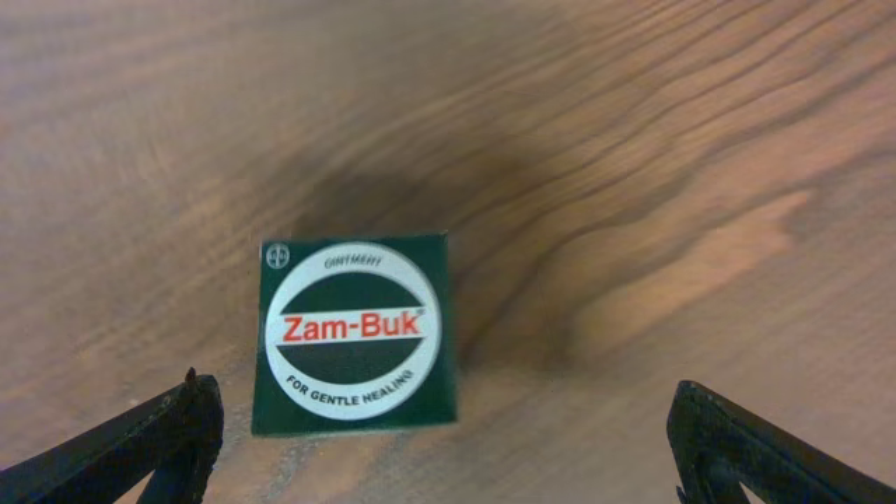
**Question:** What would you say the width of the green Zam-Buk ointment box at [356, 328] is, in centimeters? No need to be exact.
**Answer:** About 6 cm, judging by the image.

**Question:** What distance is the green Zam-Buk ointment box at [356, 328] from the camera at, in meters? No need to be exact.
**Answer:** 0.14 m, roughly.

